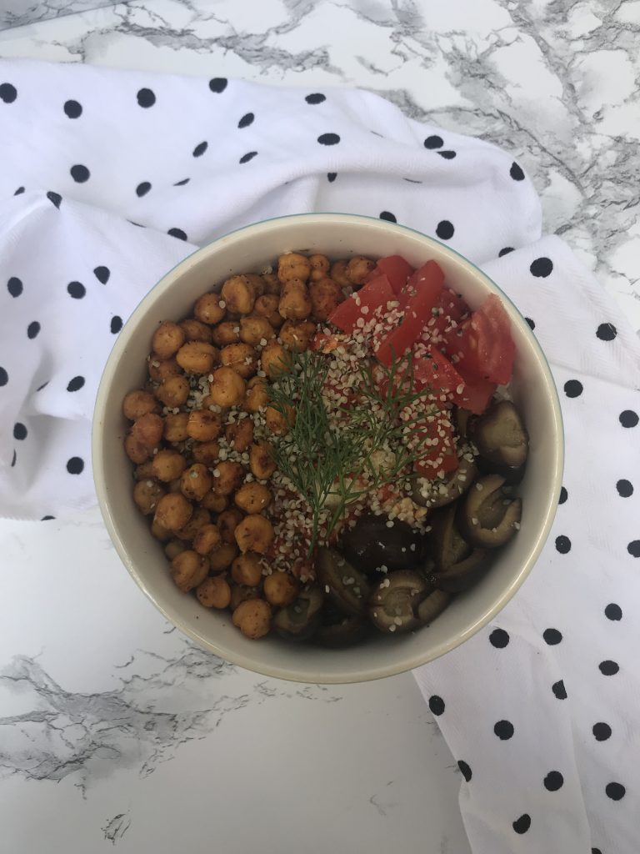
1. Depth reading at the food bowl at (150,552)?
Around 32.2 cm.
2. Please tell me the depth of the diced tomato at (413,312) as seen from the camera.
Close to 31.6 cm.
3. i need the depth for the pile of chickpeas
Looks like 33.6 cm.
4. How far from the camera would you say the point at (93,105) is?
36.7 cm, roughly.
